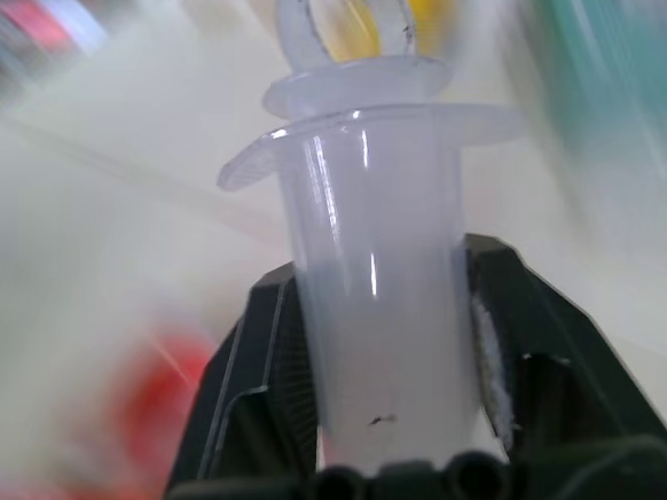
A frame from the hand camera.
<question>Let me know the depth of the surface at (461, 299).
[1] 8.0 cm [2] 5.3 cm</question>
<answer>1</answer>
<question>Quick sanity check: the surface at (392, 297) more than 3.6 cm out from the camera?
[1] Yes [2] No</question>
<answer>1</answer>
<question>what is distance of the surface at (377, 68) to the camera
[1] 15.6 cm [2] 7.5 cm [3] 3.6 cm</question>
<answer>2</answer>
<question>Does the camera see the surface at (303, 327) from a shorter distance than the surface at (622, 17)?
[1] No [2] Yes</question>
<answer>2</answer>
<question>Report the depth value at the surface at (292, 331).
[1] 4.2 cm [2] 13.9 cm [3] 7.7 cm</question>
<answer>3</answer>
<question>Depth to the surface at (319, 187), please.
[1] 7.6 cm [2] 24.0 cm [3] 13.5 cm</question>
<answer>1</answer>
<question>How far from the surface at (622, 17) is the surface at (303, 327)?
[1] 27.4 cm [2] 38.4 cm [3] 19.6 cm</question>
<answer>1</answer>
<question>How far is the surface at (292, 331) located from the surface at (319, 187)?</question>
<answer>2.5 cm</answer>
